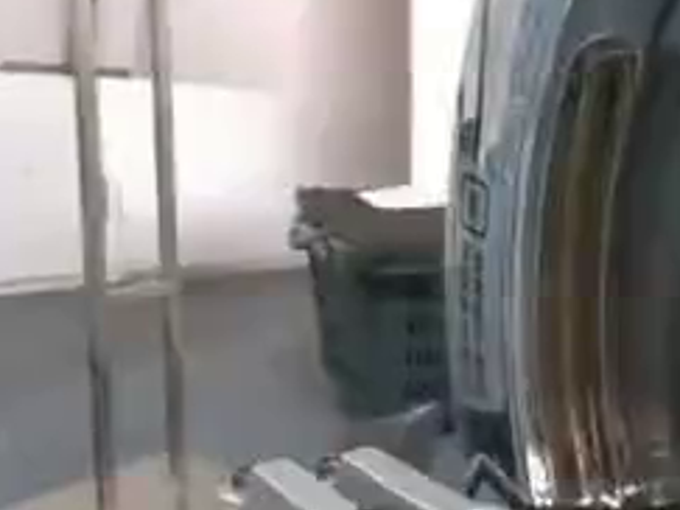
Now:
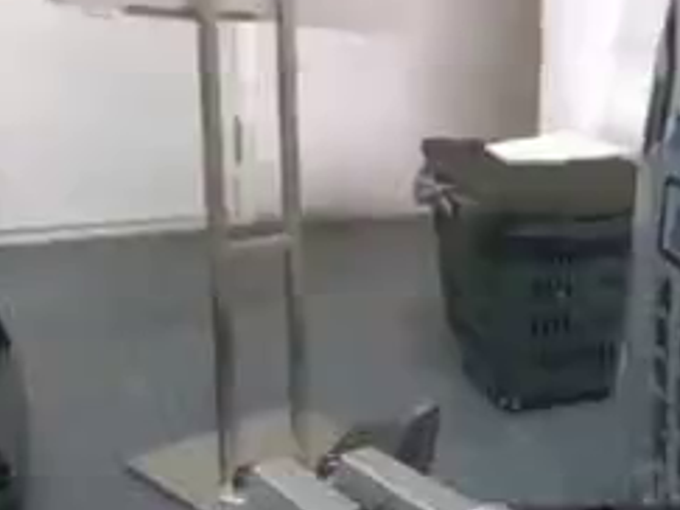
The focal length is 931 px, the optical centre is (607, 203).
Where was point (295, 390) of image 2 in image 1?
[173, 437]
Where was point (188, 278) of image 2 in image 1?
[62, 334]
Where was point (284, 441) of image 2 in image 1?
[163, 485]
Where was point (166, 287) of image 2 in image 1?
[33, 345]
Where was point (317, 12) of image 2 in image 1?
[193, 68]
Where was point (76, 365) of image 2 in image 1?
out of view
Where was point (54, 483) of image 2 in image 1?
out of view
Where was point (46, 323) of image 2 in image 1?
out of view
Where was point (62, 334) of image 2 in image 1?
out of view
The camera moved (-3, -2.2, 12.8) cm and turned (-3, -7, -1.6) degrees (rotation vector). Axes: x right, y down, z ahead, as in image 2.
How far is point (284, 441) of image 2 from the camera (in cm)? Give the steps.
Same point in image 1: (163, 485)
Lens distortion: small
Corrected for the turn = (163, 485) rotated by (3, 7, 1.6) degrees = (294, 410)
Shift in y = 410 − 441 = -31 px
Pixels from centre = 410 − 203 = 207 px
Depth = (focal length × move down − pixels from centre × move ahead) ÷ shift = (931 × (-2.2) − 207 × 12.8) ÷ (-31) = (-2048.2 − 2649.6) ÷ (-31) = -4697.8 ÷ (-31) = 151.5 cm
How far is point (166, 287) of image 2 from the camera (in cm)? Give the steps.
Same point in image 1: (33, 345)
Lens distortion: too large to triangulate
Estimated depth ≈ 246.8 cm
